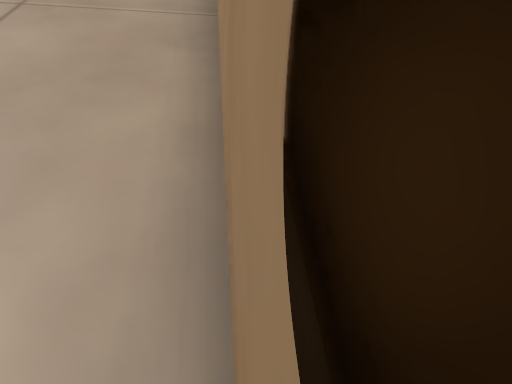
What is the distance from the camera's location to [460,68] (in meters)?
0.05

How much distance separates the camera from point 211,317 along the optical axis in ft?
0.38

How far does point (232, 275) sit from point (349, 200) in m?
0.05

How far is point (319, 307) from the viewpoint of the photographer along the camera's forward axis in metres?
0.12

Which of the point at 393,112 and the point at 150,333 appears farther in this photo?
the point at 150,333

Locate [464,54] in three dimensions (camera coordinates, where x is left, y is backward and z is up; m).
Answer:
(-0.037, -0.052, 0.025)

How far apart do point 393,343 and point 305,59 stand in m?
0.13

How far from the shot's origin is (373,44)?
0.08m

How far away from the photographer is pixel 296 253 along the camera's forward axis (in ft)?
0.46

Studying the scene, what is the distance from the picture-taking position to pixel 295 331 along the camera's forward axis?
115mm

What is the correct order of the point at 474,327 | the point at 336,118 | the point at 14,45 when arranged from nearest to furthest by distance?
the point at 474,327 < the point at 336,118 < the point at 14,45

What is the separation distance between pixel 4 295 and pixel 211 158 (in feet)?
0.37

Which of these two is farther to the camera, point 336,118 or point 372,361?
point 336,118

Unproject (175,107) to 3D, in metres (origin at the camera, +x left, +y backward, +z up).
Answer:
(0.058, -0.210, 0.061)

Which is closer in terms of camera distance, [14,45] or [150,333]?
[150,333]

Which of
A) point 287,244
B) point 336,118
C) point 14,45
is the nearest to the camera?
point 336,118

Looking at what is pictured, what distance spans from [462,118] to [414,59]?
2.1 cm

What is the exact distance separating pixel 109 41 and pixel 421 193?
0.30m

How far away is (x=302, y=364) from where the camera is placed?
0.11 metres

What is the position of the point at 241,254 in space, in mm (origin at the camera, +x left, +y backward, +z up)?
(3, -57, -12)

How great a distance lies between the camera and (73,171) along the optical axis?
0.16 meters

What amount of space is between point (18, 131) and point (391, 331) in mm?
221

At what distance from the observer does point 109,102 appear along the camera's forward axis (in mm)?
207
